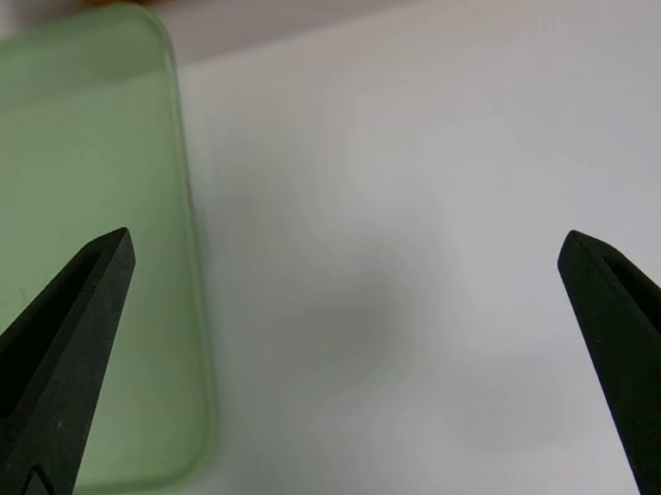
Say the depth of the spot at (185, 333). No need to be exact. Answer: approximately 28 cm
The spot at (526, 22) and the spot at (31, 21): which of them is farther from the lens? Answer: the spot at (31, 21)
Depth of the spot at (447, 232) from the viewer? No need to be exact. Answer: approximately 28 cm
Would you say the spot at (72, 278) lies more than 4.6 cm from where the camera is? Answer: yes
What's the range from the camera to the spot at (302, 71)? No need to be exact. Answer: approximately 31 cm
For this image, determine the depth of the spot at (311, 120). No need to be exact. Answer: approximately 30 cm
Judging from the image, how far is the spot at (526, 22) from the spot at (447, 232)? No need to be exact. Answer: approximately 11 cm
